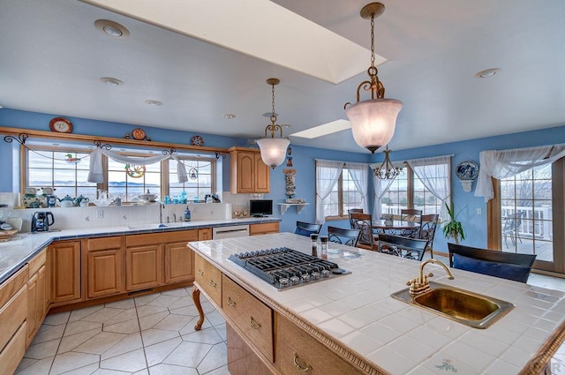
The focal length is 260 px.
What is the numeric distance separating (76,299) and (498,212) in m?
6.62

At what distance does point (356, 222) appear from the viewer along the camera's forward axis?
4801 millimetres

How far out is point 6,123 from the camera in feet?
10.3

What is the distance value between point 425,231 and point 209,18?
4323 millimetres

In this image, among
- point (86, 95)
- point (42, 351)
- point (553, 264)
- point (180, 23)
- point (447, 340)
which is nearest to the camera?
point (447, 340)

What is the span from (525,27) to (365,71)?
99cm

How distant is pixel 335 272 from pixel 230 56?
5.55 feet

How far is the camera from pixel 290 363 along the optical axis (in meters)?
1.12

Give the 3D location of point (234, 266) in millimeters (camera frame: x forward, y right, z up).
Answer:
(1752, -320, -523)

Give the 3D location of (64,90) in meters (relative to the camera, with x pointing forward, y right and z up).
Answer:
(2.60, -2.15, 0.96)

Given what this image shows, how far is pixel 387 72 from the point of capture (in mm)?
2256

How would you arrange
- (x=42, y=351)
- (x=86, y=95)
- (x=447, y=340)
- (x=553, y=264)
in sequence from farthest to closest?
(x=553, y=264), (x=86, y=95), (x=42, y=351), (x=447, y=340)

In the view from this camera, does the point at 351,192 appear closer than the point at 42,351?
No

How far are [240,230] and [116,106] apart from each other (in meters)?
2.36

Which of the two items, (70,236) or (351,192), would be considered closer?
(70,236)

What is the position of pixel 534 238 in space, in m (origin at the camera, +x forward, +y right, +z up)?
(4.46, 4.27, -0.87)

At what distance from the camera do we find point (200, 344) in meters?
2.40

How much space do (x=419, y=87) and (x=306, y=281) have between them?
2242 millimetres

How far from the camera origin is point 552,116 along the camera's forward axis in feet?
11.8

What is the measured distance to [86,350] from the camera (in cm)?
231

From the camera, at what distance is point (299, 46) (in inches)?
86.4

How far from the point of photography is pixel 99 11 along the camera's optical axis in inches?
58.6
